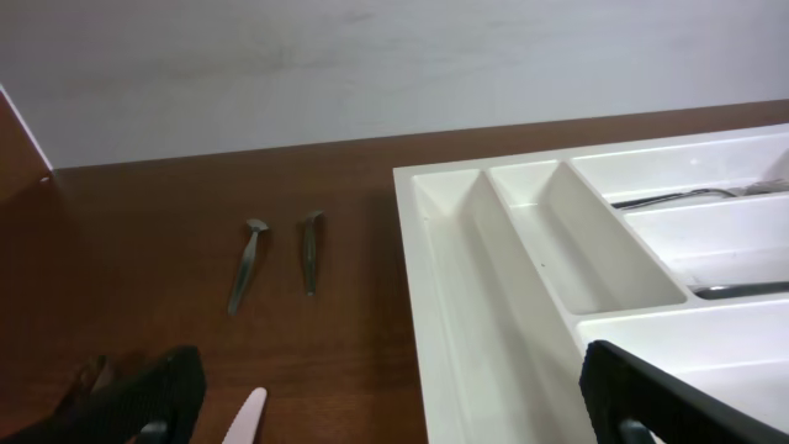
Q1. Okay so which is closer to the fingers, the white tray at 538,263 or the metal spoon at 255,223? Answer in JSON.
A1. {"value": "white tray"}

